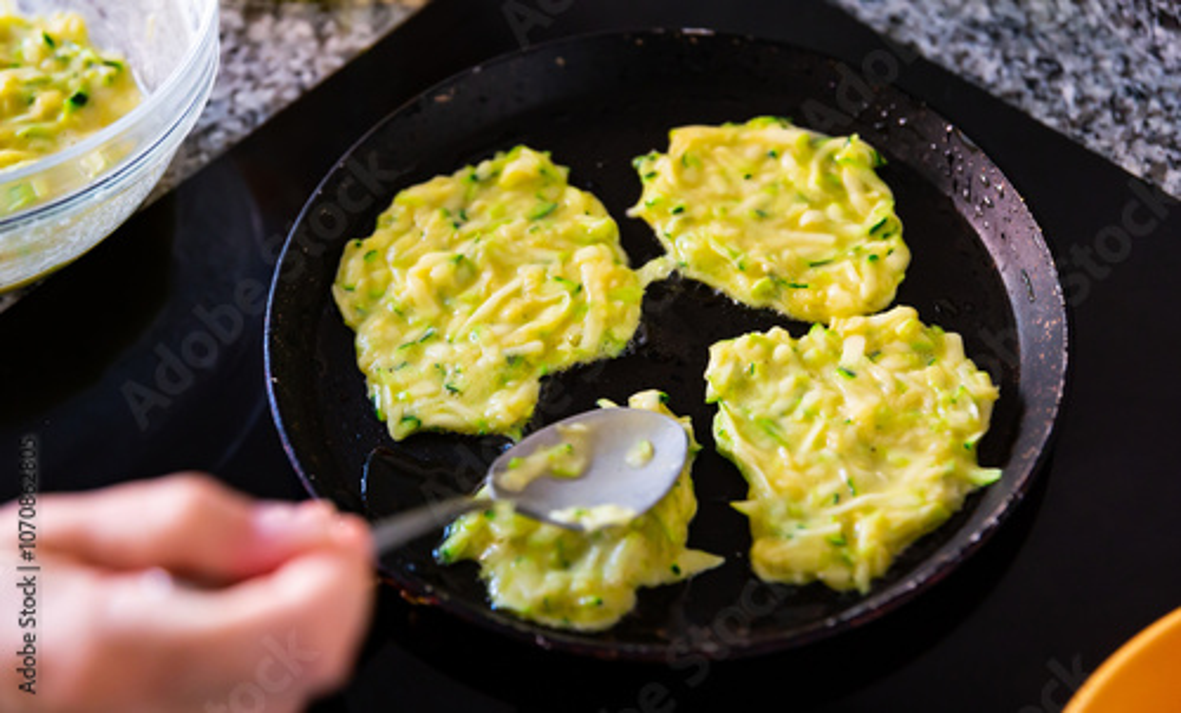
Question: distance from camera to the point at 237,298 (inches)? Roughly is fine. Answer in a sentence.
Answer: The camera is 26 in from the point at 237,298.

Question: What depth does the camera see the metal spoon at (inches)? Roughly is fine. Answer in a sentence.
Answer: It's 22 in away.

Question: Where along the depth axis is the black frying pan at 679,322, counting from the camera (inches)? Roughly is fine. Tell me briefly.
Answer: 25 in.

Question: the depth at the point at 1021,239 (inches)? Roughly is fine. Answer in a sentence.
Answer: I'd say 24 in.

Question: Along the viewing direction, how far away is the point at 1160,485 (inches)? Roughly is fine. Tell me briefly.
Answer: 23 in.

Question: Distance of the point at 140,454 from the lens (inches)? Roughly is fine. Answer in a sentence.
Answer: I'd estimate 24 in.

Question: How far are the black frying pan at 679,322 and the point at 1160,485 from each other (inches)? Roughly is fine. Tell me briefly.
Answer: Looks like 7 in.

